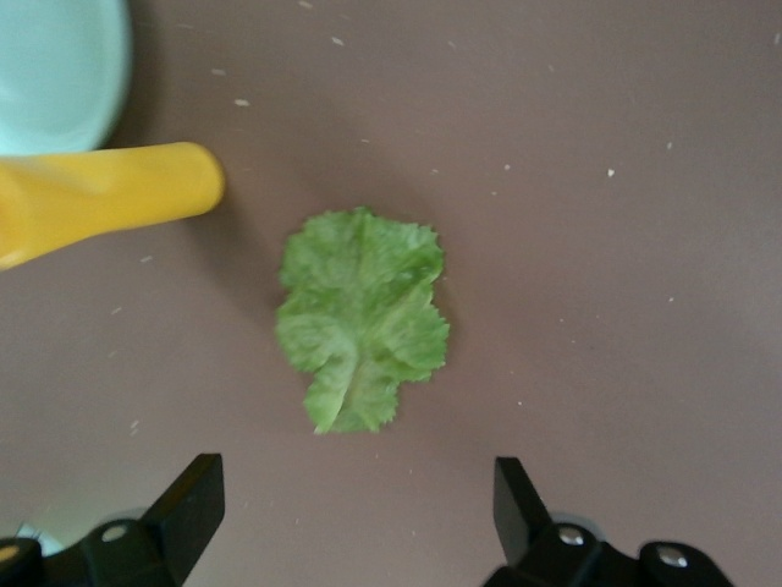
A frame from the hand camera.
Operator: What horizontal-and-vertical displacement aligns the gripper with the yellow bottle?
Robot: 0.129 meters to the left, 0.097 meters up.
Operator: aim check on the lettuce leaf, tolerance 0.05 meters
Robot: Yes.
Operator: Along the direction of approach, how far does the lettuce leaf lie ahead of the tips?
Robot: Roughly 0.143 meters.
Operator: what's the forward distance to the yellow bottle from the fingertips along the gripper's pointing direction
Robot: Roughly 0.077 meters.
